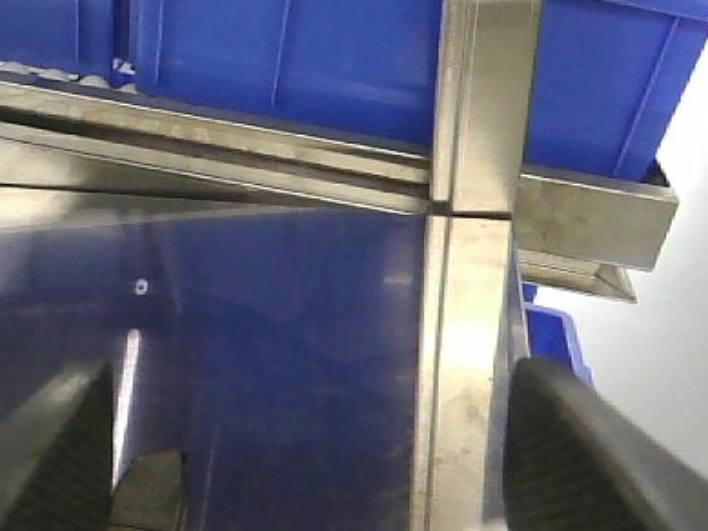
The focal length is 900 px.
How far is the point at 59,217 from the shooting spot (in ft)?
2.183

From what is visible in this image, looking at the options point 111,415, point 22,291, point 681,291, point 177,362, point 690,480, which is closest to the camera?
point 690,480

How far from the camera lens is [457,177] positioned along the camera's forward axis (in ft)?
2.203

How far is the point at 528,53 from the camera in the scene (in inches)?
24.13

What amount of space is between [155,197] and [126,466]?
0.936 feet

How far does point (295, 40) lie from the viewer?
2.381ft

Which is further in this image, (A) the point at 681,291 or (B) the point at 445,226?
(A) the point at 681,291

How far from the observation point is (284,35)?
2.375ft

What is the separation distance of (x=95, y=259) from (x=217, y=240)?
3.39 inches

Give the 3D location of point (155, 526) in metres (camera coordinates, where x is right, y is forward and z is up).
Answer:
(-0.090, 0.412, -0.117)

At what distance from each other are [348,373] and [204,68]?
0.343 meters

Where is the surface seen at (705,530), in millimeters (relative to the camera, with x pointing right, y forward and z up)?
(30, 82, -23)

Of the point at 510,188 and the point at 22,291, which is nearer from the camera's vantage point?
the point at 22,291

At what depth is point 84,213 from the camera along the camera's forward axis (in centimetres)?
66.9

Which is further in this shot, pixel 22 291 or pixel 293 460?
pixel 22 291

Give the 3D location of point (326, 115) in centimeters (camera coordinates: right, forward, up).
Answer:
(-2.3, 76.1, 12.9)

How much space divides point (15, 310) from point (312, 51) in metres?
0.319

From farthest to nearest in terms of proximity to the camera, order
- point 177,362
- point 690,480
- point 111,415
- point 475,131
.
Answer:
point 475,131 → point 177,362 → point 111,415 → point 690,480

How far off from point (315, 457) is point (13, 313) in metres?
0.227

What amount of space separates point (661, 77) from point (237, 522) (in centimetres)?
49.6

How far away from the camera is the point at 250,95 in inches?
29.77

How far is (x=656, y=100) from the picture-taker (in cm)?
73.0

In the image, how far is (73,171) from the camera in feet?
2.279
